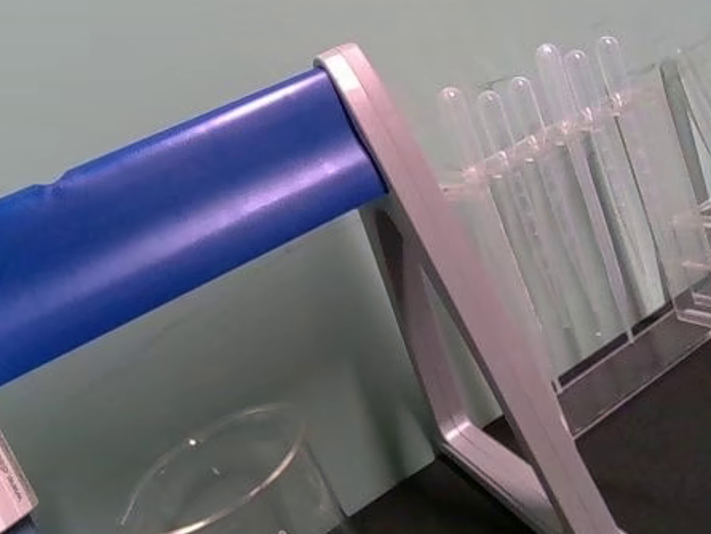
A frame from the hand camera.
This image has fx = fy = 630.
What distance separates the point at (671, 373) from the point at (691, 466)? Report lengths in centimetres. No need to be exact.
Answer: approx 9cm
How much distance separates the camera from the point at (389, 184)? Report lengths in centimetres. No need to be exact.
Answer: I'd say 31cm.
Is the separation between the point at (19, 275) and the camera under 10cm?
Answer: No.
